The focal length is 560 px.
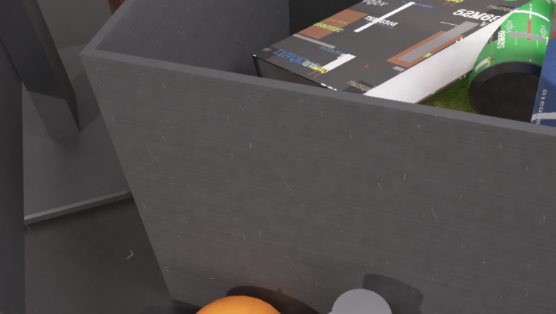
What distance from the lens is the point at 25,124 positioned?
1.698ft

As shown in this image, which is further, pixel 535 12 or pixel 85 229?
pixel 85 229

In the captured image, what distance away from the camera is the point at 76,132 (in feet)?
1.659

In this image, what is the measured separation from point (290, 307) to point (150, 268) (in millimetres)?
122

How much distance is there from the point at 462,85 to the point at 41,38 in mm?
324

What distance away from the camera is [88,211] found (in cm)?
46.0

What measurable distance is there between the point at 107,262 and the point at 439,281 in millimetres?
255

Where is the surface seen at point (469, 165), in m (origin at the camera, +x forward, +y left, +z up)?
(0.221, -0.076, -0.003)

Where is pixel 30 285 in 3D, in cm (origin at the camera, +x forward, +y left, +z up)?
(41.6, 18.3, -9.5)

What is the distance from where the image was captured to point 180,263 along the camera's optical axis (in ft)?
1.178

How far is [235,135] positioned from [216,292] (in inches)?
6.36

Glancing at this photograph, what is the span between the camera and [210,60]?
375 mm

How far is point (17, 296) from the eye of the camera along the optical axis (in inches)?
12.34

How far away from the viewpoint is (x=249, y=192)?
0.916 ft

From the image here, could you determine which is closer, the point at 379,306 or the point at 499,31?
the point at 379,306

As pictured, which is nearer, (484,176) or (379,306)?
(484,176)

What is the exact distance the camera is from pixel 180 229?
12.85 inches
